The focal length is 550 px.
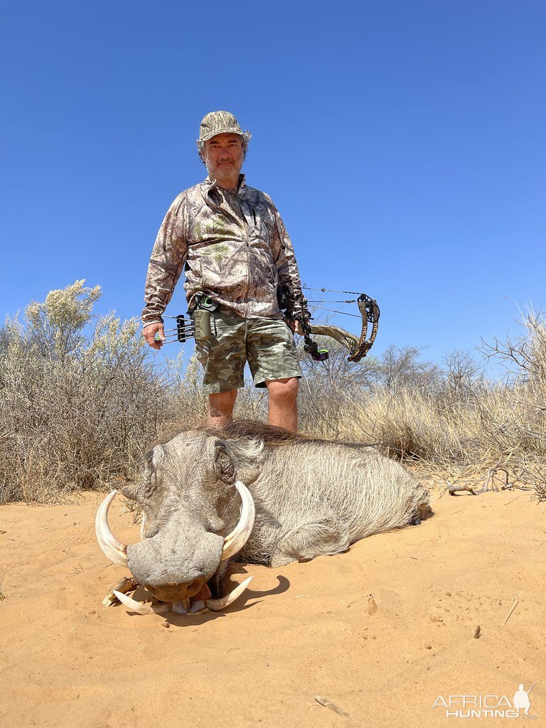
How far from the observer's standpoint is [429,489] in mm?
5016

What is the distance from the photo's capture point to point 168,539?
95.4 inches

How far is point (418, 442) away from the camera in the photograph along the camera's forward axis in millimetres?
6332

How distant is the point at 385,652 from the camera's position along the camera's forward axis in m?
2.07

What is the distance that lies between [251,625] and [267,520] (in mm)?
996

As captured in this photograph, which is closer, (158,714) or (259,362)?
(158,714)

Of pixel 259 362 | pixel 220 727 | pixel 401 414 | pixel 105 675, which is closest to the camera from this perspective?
pixel 220 727

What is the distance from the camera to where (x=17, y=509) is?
5.26m

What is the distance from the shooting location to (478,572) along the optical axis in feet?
8.87

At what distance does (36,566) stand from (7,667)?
1.56m

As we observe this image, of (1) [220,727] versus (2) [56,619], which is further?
(2) [56,619]

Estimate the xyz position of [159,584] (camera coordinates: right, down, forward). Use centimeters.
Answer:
(-47, 92, 226)

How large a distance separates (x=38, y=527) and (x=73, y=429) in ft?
5.37

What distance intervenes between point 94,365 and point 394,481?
16.6ft

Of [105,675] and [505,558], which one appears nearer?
[105,675]

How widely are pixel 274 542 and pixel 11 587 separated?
1.55 meters

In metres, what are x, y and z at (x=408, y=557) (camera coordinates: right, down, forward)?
(0.77, 1.10, 3.11)

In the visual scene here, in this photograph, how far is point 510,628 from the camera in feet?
7.02

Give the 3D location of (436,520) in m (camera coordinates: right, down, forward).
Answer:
(1.18, 1.13, 3.94)

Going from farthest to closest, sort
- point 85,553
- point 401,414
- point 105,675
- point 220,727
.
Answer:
point 401,414
point 85,553
point 105,675
point 220,727

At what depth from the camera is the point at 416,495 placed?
4.12 m

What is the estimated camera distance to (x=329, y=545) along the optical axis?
11.3 feet

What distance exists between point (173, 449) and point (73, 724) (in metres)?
1.51
